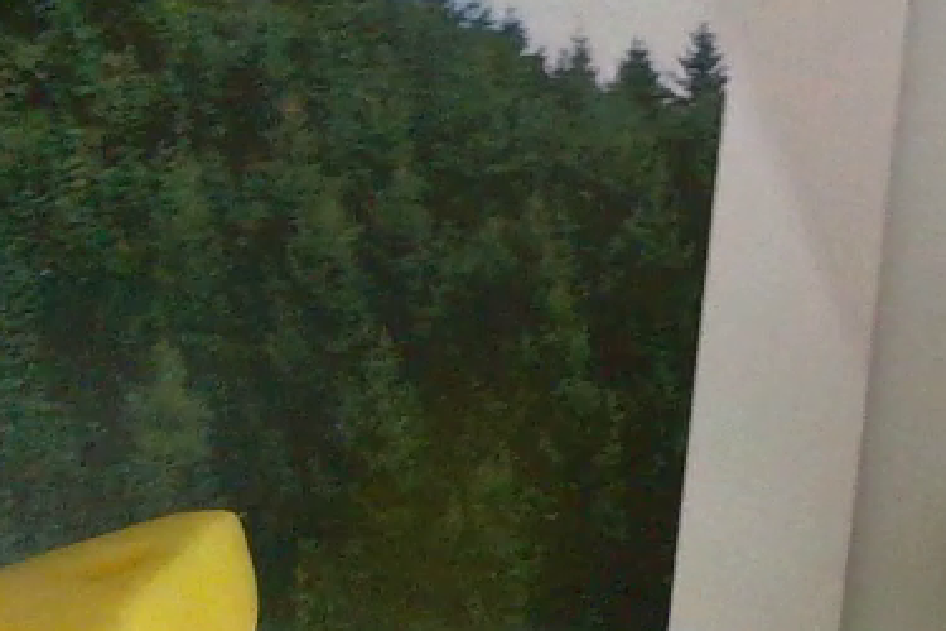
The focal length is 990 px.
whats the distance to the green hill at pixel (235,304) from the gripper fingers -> Distance is 4.9 centimeters.
